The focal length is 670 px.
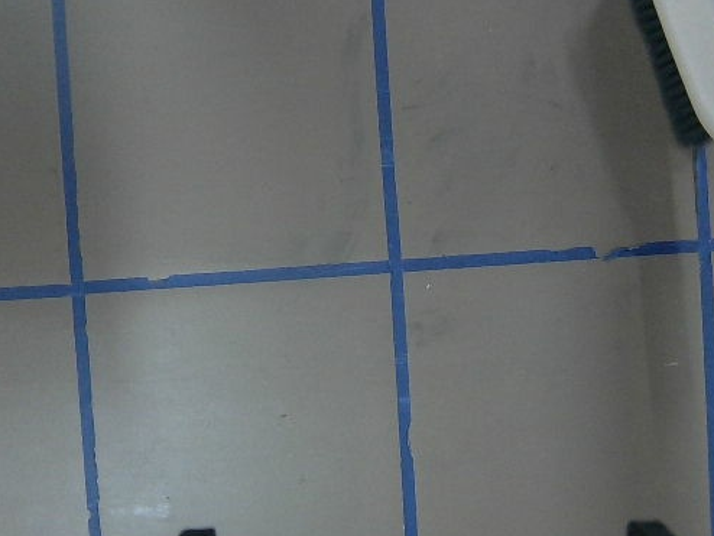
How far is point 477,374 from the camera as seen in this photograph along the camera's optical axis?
514 millimetres

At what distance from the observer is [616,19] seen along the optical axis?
1.685ft

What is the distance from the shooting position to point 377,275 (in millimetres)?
516

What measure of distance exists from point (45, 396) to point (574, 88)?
47.3cm

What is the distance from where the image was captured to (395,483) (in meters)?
0.515

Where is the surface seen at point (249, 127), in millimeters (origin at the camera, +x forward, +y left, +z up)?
(519, 82, 107)

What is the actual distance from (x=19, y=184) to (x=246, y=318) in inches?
7.95

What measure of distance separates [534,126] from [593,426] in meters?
0.238

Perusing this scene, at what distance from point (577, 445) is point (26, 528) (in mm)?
435

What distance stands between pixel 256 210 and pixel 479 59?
0.676ft

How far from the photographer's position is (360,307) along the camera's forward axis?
0.517 m

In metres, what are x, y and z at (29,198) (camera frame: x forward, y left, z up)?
(0.521, 0.251, 0.053)

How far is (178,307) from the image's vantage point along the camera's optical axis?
0.519 m

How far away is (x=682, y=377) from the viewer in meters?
0.511

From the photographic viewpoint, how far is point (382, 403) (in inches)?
20.30

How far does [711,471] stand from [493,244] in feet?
0.811

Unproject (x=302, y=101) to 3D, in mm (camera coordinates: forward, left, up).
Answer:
(518, 41, 127)

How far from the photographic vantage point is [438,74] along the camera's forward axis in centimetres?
51.6
